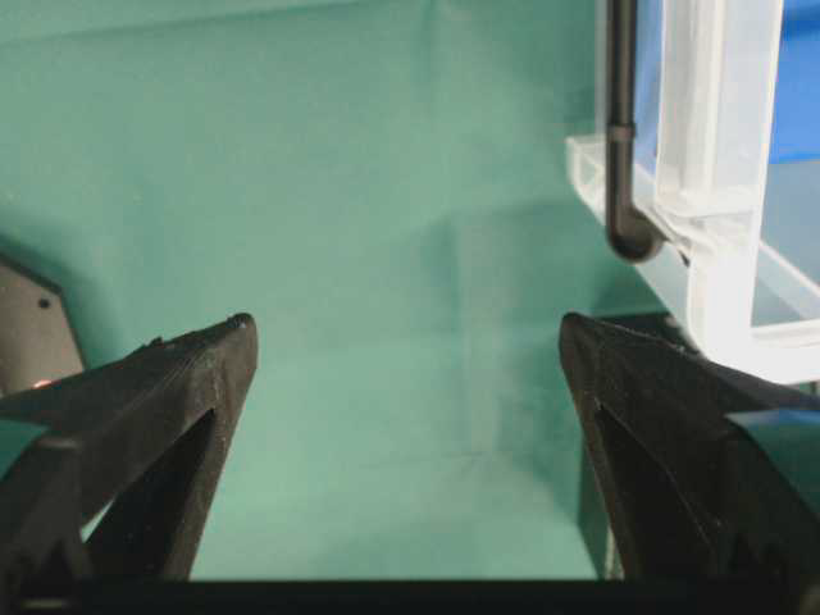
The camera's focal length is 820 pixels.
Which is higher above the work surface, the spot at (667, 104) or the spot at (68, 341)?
The spot at (667, 104)

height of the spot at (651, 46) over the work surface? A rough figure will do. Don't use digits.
Ten centimetres

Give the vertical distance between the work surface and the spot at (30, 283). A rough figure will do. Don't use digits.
Two centimetres

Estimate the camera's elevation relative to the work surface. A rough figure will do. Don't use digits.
Thirty-six centimetres

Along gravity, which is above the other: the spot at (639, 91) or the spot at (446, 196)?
The spot at (639, 91)

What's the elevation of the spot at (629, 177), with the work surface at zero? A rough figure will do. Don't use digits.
Nine centimetres

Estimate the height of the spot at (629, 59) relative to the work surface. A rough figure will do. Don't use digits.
Nine centimetres

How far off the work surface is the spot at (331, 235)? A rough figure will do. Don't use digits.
Zero centimetres

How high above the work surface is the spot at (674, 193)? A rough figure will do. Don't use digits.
Fifteen centimetres

